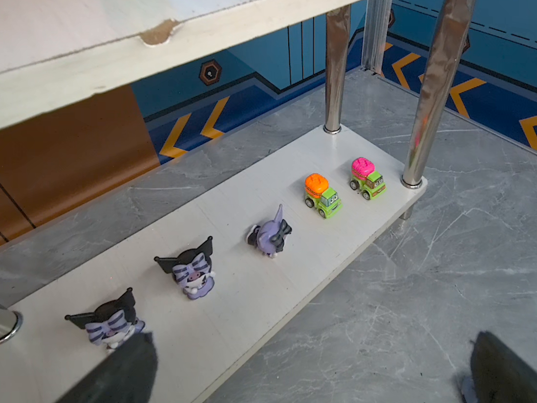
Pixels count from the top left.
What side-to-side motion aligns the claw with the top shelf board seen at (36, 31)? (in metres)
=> 0.103 m to the left.
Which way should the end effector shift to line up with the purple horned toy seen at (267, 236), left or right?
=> Left.
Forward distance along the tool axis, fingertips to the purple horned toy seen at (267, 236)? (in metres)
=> About 0.220 m.
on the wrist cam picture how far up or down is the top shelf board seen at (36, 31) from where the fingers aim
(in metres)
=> 0.074 m up.
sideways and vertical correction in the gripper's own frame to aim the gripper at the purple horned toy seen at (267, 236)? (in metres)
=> 0.051 m to the left; 0.138 m down.
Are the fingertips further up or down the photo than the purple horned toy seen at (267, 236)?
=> Down.
